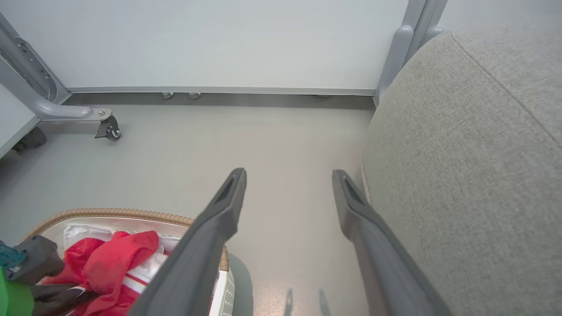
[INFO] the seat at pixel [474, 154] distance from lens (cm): 15.2
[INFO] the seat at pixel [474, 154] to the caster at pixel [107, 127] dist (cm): 71.9
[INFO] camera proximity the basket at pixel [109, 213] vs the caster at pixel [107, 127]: basket
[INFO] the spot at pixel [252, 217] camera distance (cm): 43.4
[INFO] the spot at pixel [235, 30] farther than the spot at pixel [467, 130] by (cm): 31.8
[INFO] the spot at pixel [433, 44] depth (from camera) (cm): 23.5
